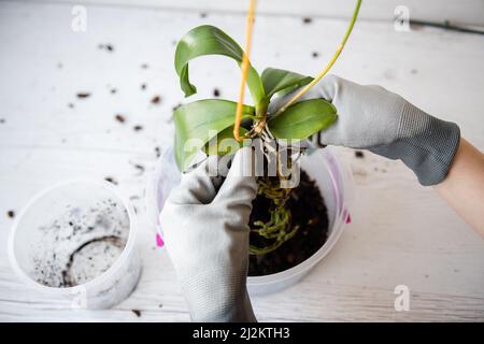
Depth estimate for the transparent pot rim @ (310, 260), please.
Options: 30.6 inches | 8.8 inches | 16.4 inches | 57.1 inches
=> 30.6 inches
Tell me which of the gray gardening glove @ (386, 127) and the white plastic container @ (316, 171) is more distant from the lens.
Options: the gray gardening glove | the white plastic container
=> the white plastic container
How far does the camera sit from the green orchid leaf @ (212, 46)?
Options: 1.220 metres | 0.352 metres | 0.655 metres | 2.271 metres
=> 0.655 metres
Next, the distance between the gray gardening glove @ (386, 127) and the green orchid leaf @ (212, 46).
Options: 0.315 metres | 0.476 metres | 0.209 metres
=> 0.209 metres
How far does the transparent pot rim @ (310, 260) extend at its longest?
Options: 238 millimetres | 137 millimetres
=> 238 millimetres
